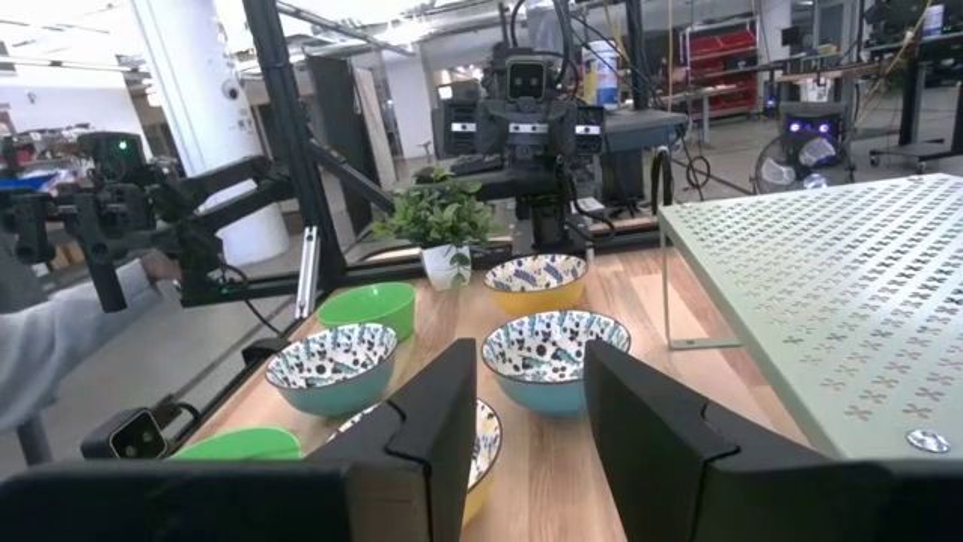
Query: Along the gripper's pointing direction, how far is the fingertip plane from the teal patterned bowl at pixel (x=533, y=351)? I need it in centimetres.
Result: Approx. 30.1 centimetres.
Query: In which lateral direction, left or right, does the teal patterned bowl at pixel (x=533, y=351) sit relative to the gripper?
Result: Right.
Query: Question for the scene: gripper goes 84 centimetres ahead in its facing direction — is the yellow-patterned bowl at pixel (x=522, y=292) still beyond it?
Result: Nope.
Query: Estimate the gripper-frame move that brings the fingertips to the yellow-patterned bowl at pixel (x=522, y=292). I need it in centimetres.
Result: 3.1 centimetres right / 14.4 centimetres down / 38.8 centimetres forward.
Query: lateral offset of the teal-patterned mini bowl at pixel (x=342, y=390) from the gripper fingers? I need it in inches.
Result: 5.0 inches left.
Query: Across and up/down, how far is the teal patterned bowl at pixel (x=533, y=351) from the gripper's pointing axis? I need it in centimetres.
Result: 3.5 centimetres right / 16.6 centimetres down.
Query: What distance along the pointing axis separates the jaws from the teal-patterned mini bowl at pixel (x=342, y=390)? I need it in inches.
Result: Approx. 9.8 inches.
